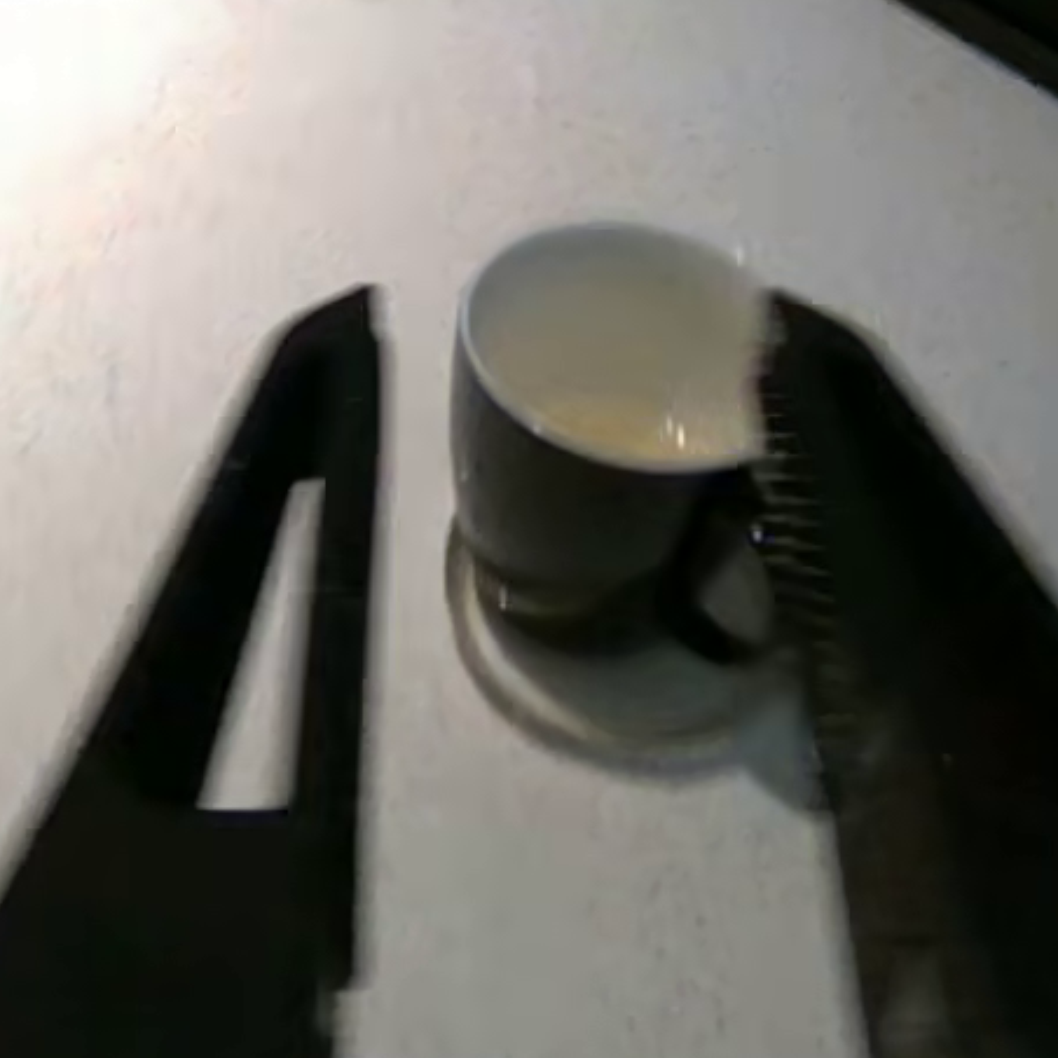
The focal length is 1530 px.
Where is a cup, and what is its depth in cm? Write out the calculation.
Location: (609, 312)
Endpoints: (607, 637), (610, 222)
Size in pixels = sqrt((610 - 607)^2 + (637 - 222)^2) = 415 px
Real size: about 11.2 cm
Distance from the camera = focal length * real size / size in pixels = 1530 * 11.2 / 415 = 41.3 cm
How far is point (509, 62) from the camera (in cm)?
63.7
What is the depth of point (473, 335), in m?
0.39
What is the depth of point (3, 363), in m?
0.50
